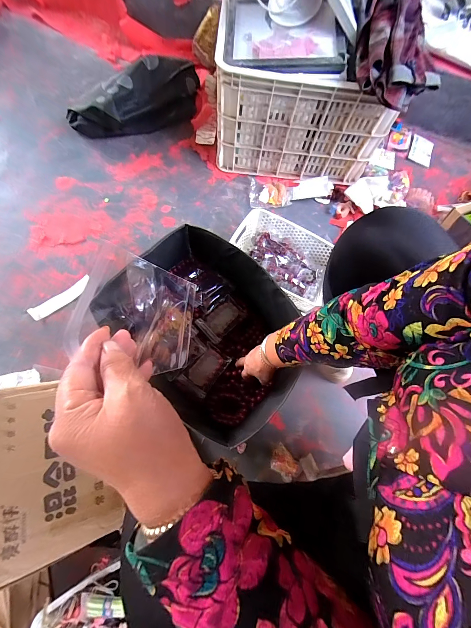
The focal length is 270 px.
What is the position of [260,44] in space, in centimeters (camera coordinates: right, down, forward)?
(6.1, -66.5, 66.4)

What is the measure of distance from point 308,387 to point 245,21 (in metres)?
0.967

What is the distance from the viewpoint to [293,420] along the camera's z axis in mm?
674

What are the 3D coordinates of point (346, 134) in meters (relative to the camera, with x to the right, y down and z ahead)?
(0.316, -0.511, 0.768)

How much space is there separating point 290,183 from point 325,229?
203mm

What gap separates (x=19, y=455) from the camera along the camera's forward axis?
446 mm

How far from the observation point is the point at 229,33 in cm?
67.9

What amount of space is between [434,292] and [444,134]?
3.993 ft

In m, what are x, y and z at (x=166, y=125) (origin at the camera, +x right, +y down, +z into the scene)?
(-0.248, -0.673, 0.961)

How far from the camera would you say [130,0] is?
1080 mm

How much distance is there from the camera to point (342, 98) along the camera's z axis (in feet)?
2.211

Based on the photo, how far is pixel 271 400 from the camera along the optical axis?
1.900ft

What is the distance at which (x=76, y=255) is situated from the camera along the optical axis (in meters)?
0.785

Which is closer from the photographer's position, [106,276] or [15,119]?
[106,276]

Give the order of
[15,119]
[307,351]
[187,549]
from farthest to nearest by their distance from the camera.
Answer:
[15,119] > [307,351] > [187,549]

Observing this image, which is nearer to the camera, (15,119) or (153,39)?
(15,119)

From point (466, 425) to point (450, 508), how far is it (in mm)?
50

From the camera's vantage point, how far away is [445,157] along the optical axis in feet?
3.425

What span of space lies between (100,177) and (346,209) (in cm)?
82.0

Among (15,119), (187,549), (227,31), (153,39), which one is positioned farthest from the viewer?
(153,39)

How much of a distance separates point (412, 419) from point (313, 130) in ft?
2.702

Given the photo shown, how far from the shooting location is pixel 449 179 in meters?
1.006

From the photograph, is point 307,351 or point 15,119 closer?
point 307,351
